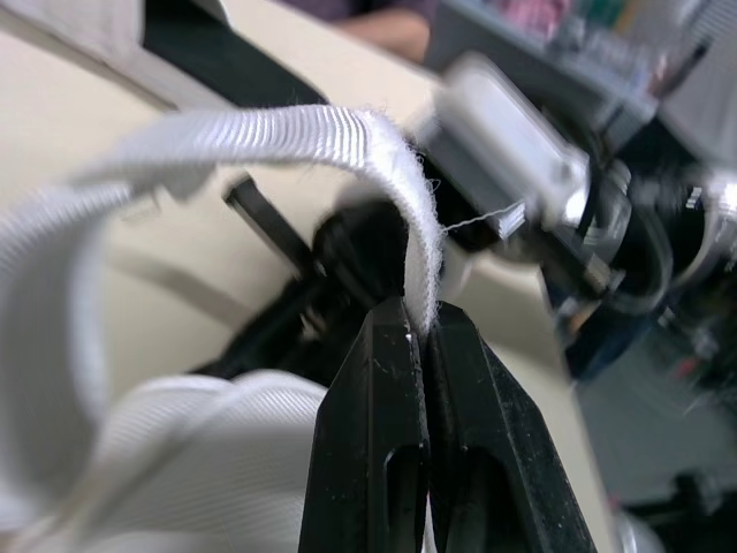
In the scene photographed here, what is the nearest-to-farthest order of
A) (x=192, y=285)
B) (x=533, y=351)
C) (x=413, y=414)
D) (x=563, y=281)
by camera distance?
(x=413, y=414), (x=563, y=281), (x=192, y=285), (x=533, y=351)

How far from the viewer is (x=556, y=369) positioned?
0.895 ft

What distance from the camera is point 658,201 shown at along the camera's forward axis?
0.236 meters

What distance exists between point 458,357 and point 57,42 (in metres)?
0.334

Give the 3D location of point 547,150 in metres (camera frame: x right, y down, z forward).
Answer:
(0.047, -0.033, 0.118)

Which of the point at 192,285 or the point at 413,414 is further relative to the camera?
the point at 192,285

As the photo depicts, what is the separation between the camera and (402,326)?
75mm

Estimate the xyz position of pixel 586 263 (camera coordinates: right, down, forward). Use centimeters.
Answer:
(6.3, -0.4, 12.9)

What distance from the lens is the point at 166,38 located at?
0.281 metres

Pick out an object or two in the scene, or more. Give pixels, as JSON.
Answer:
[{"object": "white strap", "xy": [334, 128]}]

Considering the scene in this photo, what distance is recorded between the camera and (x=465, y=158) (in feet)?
0.393

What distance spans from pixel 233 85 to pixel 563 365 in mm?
268

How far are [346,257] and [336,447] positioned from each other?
0.318 feet

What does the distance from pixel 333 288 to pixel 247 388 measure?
5.8cm

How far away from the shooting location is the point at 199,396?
0.106 metres

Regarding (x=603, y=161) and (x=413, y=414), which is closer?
(x=413, y=414)

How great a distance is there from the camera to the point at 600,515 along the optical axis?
0.213 meters

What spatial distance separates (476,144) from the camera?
0.389 ft
